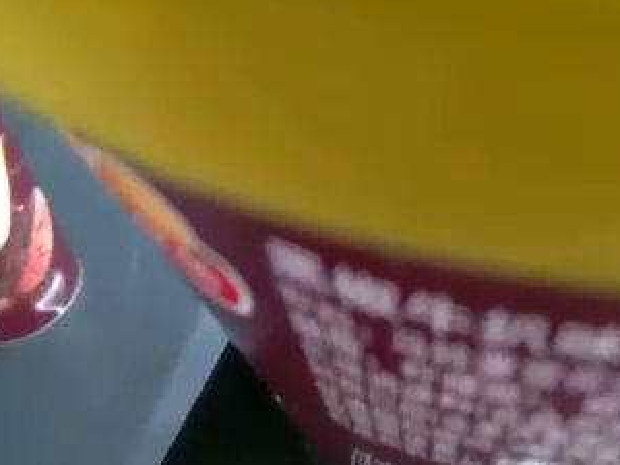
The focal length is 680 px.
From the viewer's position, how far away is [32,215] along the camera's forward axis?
1.073 feet

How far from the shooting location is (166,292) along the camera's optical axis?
384 mm

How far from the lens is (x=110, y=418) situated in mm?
337

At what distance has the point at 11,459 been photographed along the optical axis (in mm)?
325

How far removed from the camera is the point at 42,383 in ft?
1.15

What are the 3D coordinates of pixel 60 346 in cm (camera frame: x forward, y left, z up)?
(36.3, 12.1, -5.6)

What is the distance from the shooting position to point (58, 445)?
12.95 inches

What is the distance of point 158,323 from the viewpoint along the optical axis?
0.37m

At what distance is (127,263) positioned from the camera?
0.40 m

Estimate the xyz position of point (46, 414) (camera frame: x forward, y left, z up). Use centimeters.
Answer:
(33.9, 11.9, -8.4)

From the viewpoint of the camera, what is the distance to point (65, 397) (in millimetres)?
345
